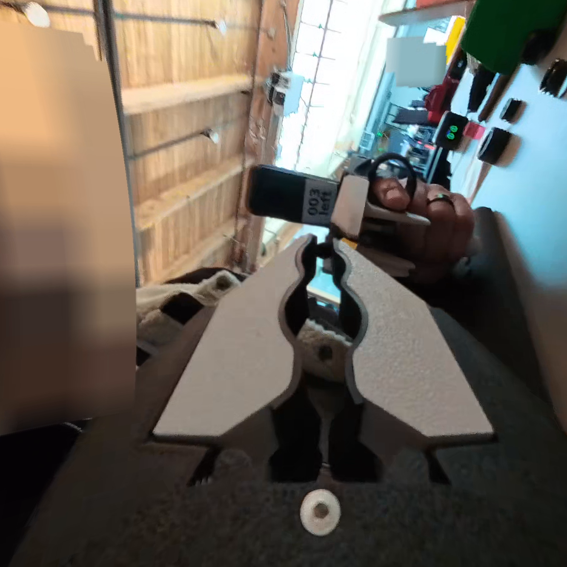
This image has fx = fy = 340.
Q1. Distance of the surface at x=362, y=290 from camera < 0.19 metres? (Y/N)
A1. Y.

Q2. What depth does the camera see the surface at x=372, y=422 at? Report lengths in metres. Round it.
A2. Its depth is about 0.07 metres.

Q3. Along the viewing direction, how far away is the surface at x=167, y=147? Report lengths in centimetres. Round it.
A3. It's 419 centimetres away.

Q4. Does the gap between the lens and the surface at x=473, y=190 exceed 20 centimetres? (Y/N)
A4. Y.

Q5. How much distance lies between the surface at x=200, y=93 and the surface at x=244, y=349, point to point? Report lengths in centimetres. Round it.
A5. My estimate is 441 centimetres.

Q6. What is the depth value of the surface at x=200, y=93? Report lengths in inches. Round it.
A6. The surface at x=200, y=93 sits about 152 inches away.

